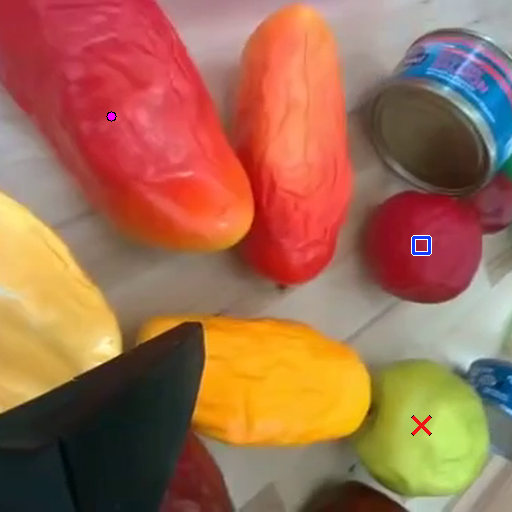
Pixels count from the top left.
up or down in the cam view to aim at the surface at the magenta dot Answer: Up
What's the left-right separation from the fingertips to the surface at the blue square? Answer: 4 cm to the right
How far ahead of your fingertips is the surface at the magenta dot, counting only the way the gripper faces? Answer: 6 cm
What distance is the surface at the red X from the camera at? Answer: 23 cm
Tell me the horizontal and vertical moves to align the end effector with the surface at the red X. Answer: 4 cm to the right and 10 cm down
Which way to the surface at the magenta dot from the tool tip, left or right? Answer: Left
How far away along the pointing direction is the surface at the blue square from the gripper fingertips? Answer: 13 cm
